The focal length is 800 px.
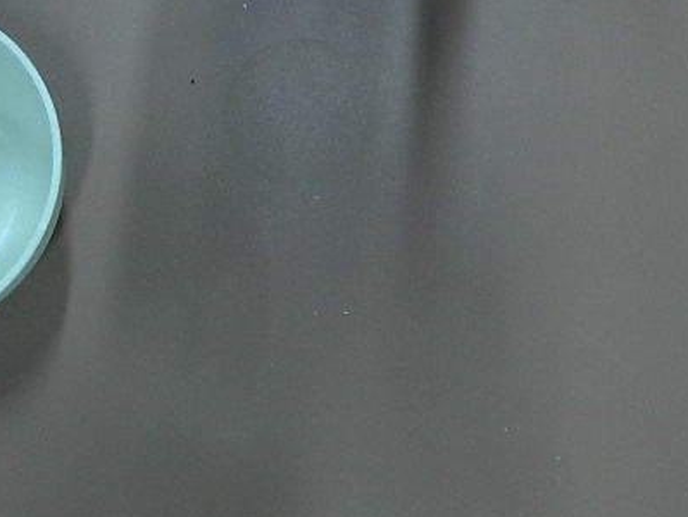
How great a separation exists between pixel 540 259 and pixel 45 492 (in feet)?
0.760

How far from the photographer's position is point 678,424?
1.136 feet

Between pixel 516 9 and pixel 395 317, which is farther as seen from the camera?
pixel 516 9

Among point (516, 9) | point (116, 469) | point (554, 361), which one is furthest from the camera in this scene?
point (516, 9)

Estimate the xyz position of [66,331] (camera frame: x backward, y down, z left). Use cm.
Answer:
(-33.4, 3.1, 11.9)

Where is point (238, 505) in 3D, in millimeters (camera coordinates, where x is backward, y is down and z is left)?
(-326, 102, 43)

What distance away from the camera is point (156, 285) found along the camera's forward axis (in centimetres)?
34.0

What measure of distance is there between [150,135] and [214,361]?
10.5 centimetres

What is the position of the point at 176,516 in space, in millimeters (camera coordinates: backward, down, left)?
(-323, 106, 69)

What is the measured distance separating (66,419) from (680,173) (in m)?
0.288

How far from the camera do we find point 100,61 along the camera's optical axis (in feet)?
1.171

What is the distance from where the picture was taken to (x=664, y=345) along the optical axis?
35.2 cm

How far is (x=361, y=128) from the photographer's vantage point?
0.360m

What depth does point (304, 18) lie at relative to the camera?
1.206ft

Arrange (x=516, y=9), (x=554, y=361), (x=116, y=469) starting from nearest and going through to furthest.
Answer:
(x=116, y=469)
(x=554, y=361)
(x=516, y=9)

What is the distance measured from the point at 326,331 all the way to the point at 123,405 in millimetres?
91

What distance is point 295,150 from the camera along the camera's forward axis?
0.356 metres

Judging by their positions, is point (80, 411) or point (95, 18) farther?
point (95, 18)

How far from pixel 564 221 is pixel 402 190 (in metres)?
0.072

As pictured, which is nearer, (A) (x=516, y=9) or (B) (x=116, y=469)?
(B) (x=116, y=469)

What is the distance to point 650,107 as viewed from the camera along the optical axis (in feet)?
1.218

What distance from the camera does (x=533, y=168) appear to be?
362 millimetres

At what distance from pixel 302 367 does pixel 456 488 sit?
80 millimetres
